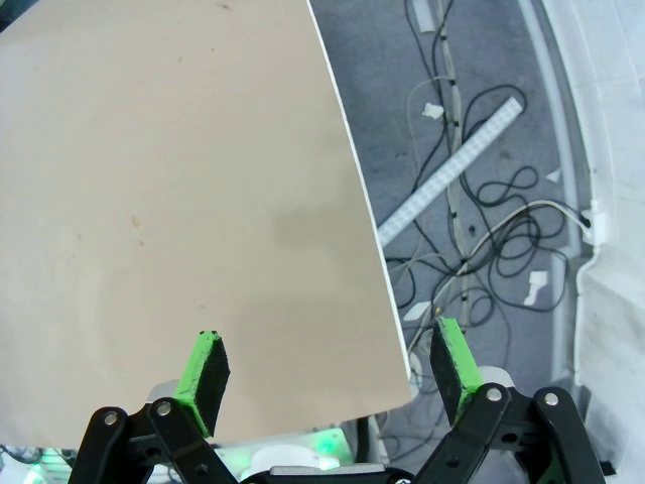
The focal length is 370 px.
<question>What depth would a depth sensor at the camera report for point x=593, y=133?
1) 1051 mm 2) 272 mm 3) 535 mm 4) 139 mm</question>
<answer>1)</answer>
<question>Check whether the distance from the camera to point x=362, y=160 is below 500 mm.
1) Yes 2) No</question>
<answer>2)</answer>
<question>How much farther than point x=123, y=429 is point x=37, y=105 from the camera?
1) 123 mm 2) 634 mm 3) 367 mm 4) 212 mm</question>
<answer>4)</answer>
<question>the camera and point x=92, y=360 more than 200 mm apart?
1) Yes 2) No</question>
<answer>1)</answer>
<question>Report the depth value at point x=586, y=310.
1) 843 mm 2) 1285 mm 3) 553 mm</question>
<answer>2)</answer>
